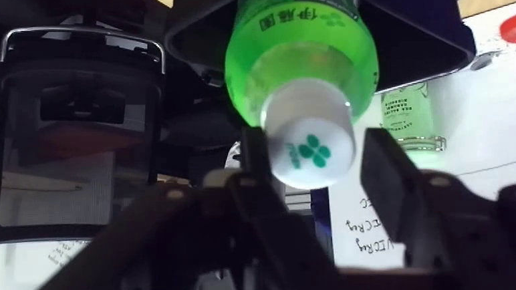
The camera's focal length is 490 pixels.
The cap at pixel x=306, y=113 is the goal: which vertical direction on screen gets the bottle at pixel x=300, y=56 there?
down
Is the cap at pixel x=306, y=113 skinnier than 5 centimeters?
yes
